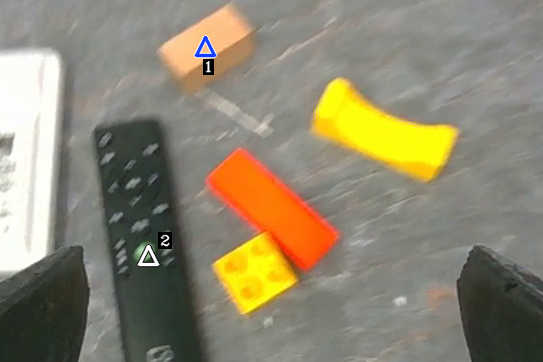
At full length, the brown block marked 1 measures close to 0.054 m.
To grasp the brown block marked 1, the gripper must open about 0.034 m.
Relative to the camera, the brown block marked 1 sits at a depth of 0.372 m.
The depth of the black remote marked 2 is 0.339 m.
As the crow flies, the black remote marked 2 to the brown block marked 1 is 0.125 m.
